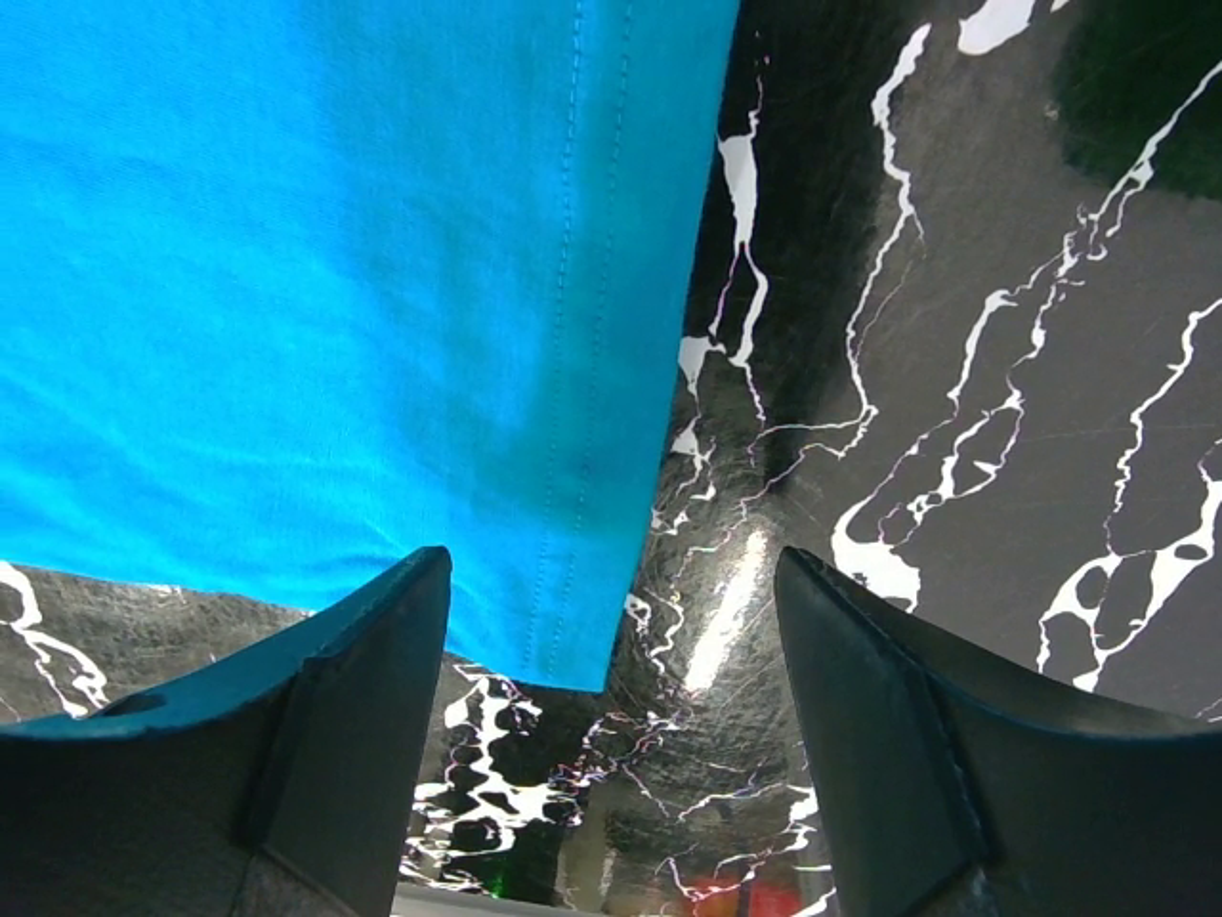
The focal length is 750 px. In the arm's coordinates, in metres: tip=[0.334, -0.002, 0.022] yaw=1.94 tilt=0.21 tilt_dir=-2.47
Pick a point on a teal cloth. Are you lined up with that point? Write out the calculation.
Teal cloth: at (346, 258)
Where the gripper would land: (613, 524)
Offset right in the image ≈ -0.044 m
Offset up in the image ≈ 0.058 m
Image right, in the arm's axes = (cos(yaw), sin(yaw)) = (cos(1.94), sin(1.94)) = (-0.361, 0.933)
Image up, in the arm's axes = (-sin(yaw), cos(yaw)) = (-0.933, -0.361)
Move = offset right × image right + offset up × image up = -0.044 × (-0.361, 0.933) + 0.058 × (-0.933, -0.361) = (-0.038, -0.062) m
Goal = tip + move = (0.334, -0.002) + (-0.038, -0.062) = (0.296, -0.064) m
Length of the move = √((-0.038)² + (-0.062)²) = 0.073 m
Lined up (within 0.02 m)? 0.073 ≥ 0.02, so no
